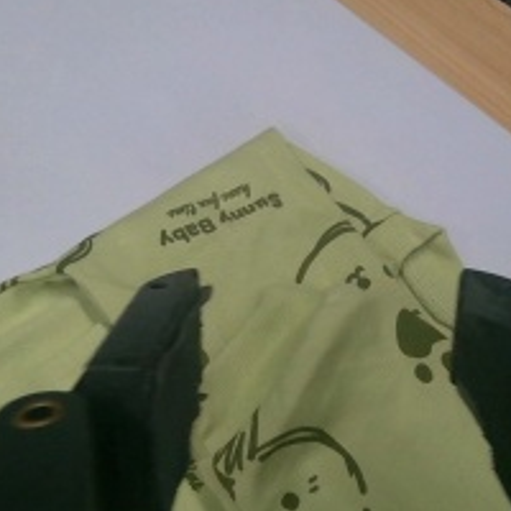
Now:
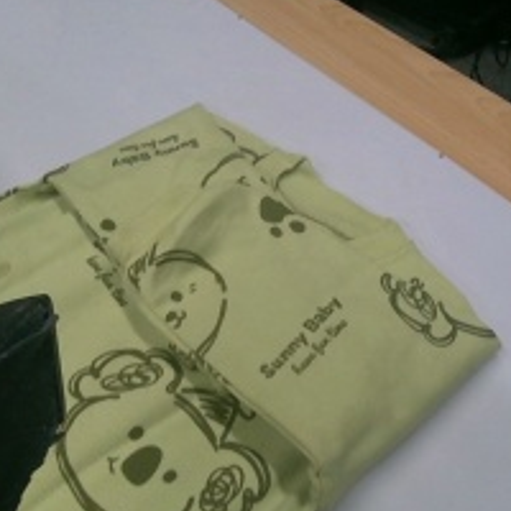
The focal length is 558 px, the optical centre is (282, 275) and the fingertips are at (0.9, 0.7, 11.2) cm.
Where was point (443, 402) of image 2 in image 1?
out of view
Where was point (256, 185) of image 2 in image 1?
[379, 281]
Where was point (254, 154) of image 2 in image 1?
[362, 218]
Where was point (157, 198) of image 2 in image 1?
[239, 312]
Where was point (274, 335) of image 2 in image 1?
out of view
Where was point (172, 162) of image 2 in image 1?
[248, 235]
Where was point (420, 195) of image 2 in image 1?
out of view
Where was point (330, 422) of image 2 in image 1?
out of view
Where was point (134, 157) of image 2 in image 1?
[190, 226]
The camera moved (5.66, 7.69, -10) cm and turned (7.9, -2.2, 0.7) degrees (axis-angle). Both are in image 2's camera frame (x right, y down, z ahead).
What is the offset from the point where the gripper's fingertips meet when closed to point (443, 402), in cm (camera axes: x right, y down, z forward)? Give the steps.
Same point in image 1: out of view, so can't triangulate
Depth ≈ 23.4 cm
Right of the camera = (x − centre x) × depth ÷ focal length = (443 − 282) × 23.4 ÷ 558 = 6.8 cm
Down from the camera = (y − centre y) × depth ÷ focal length = (402 − 275) × 23.4 ÷ 558 = 5.3 cm
From the fingertips = (right, down, depth) − fingertips = (6.8, 5.3, 23.4) − (0.9, 0.7, 11.2) = (5.9, 4.6, 12.2) cm
Between the fingers? no
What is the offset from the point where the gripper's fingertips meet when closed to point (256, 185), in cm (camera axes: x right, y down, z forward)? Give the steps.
Same point in image 1: (379, 281)
Lens distortion: small
With the camera's turn undone = (379, 281) rotated by (-7.9, 2.2, -0.7) degrees = (403, 358)
Parallax in y = 358 − 185 = 173 px
Pixels from centre = 358 − 275 = 83 px
Depth = (focal length × move down − pixels from centre × move ahead) ÷ parallax = (558 × 7.69 − 83 × (-10)) ÷ 173 = (4291.02 − (-830)) ÷ 173 = 5121.02 ÷ 173 = 29.6 cm
Right of the camera = (x − centre x) × depth ÷ focal length = (256 − 282) × 29.6 ÷ 558 = -1.4 cm
Down from the camera = (y − centre y) × depth ÷ focal length = (185 − 275) × 29.6 ÷ 558 = -4.8 cm
From the fingertips = (right, down, depth) − fingertips = (-1.4, -4.8, 29.6) − (0.9, 0.7, 11.2) = (-2.3, -5.5, 18.4) cm
Between the fingers? no
